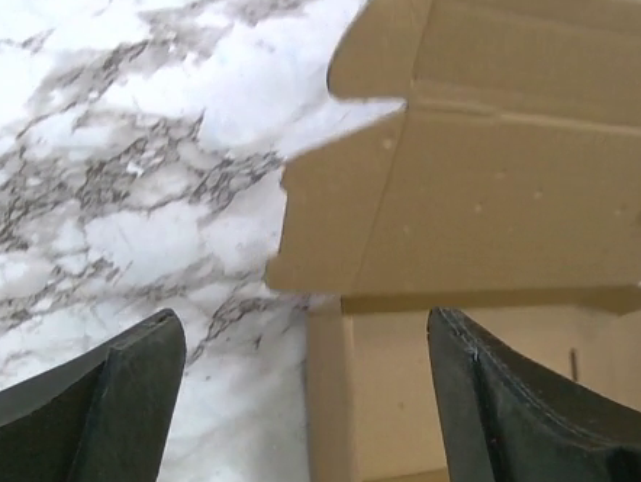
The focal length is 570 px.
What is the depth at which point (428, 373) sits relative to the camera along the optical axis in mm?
313

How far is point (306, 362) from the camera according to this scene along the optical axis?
0.308 m

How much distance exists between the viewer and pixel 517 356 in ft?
0.350

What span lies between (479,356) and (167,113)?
0.873 feet

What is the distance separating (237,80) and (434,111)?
0.618ft

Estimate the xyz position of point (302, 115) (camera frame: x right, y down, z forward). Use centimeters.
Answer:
(-1.1, -8.0, 36.7)

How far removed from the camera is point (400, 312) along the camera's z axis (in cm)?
31.2

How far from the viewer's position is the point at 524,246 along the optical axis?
0.260 meters

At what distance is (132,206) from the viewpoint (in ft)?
0.976

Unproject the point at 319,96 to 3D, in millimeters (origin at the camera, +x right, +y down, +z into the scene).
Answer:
(0, -96, 380)

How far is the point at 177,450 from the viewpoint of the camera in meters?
0.265

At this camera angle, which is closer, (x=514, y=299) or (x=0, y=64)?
(x=0, y=64)

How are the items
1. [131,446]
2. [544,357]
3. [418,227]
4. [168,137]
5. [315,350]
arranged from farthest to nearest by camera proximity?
[544,357]
[168,137]
[315,350]
[418,227]
[131,446]

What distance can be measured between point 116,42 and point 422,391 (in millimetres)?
261

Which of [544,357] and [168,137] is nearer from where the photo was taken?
[168,137]

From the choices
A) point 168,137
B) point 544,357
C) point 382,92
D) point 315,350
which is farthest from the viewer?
point 544,357

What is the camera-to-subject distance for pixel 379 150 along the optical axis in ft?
0.670

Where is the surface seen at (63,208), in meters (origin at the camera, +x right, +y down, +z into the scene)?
(-0.127, -0.016, 0.282)

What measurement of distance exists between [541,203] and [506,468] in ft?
0.597

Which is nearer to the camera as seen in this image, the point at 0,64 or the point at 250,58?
the point at 0,64

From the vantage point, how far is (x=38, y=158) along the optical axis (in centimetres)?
28.6

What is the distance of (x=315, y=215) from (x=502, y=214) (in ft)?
0.281

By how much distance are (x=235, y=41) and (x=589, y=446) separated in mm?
350
